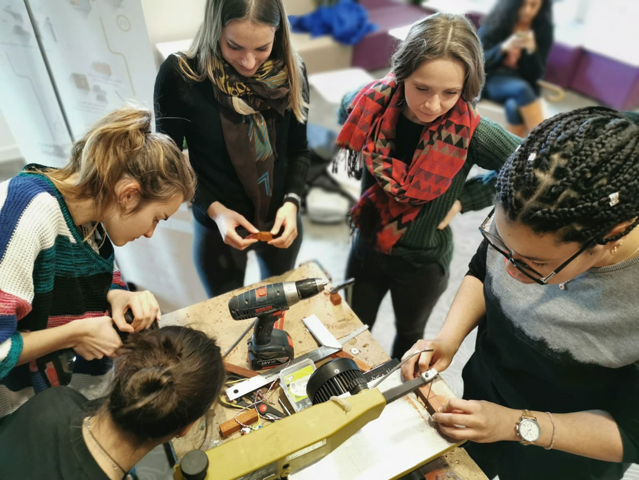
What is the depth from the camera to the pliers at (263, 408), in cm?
118.3
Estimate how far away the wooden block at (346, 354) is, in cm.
130.6
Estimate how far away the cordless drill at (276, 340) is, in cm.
120.0
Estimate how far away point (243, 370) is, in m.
1.28
